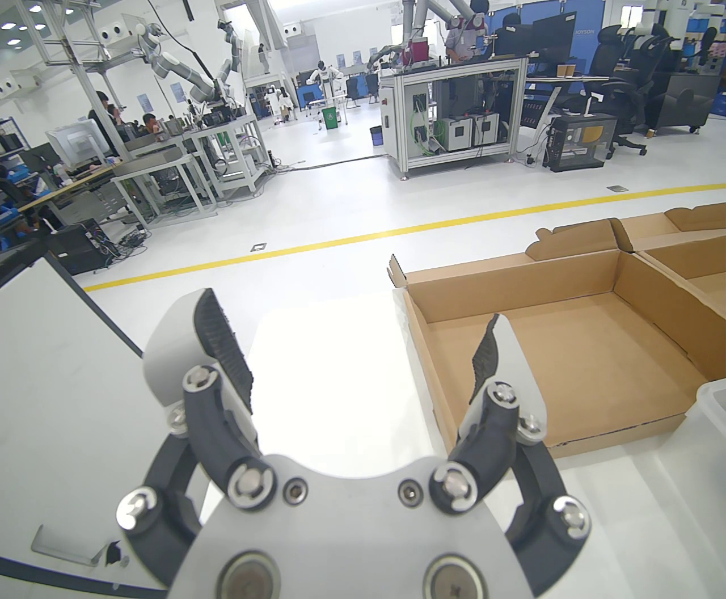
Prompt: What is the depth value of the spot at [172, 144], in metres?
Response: 3.065

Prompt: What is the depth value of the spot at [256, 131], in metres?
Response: 3.781

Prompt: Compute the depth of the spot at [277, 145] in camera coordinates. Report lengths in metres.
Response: 4.895

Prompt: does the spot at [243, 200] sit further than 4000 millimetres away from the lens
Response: No.

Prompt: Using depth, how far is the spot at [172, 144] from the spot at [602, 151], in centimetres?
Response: 457.2

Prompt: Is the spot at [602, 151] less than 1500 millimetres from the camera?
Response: No.

